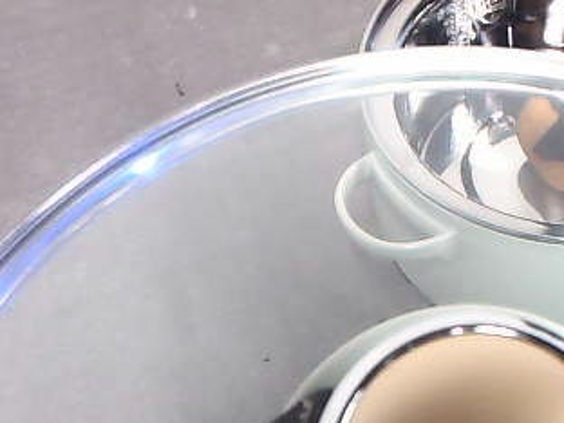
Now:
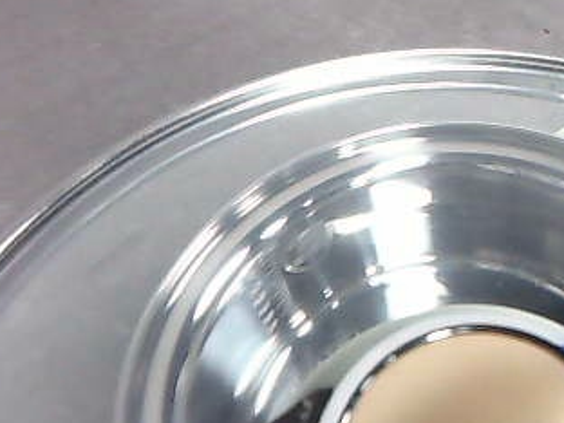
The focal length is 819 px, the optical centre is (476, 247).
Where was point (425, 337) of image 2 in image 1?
moved
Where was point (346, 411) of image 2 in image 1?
moved
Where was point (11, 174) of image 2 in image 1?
out of view
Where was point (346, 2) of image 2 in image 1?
out of view
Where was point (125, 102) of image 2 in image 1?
out of view
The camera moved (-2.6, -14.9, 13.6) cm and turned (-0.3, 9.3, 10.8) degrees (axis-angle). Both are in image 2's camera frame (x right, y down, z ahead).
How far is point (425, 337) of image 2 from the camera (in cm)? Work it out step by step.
Match in image 1: it moved, so can't triangulate
Estimated depth ≈ 11.0 cm
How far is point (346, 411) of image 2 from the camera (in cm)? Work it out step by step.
Match in image 1: it moved, so can't triangulate
Estimated depth ≈ 10.9 cm
